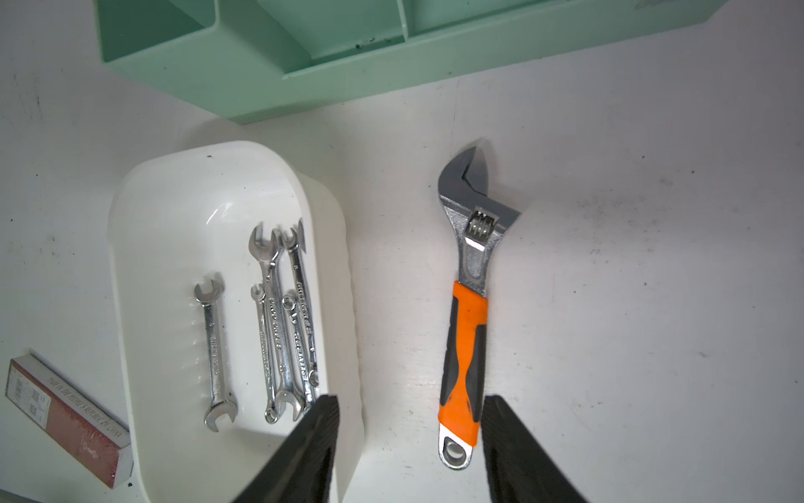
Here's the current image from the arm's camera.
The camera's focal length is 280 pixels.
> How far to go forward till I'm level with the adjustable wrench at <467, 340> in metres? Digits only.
0.077
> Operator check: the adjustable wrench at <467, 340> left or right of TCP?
right
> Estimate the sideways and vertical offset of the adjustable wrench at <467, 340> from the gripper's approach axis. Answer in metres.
right by 0.041, down by 0.042
